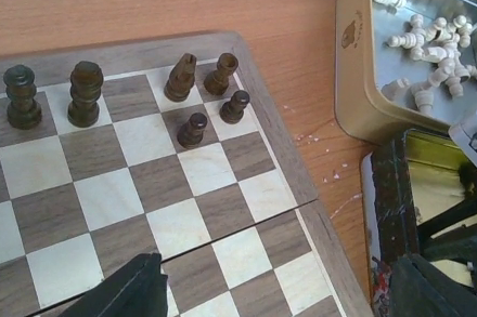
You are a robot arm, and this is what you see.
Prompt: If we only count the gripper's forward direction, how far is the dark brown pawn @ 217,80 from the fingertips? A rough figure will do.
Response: 20cm

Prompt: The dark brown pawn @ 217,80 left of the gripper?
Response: yes

